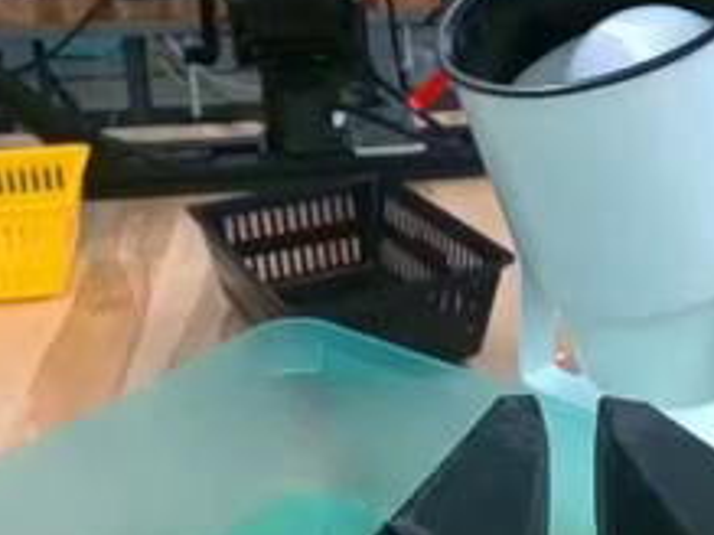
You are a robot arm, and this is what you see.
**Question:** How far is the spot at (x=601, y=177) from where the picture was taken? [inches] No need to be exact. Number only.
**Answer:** 12

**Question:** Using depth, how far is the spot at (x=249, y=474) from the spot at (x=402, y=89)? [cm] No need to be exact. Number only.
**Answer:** 43

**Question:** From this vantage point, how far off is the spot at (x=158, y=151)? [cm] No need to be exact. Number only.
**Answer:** 76

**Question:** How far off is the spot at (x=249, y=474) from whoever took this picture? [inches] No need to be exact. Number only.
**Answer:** 16

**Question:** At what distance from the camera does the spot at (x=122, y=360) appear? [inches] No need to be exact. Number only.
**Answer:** 21

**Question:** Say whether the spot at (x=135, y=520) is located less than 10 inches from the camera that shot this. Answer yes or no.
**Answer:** No

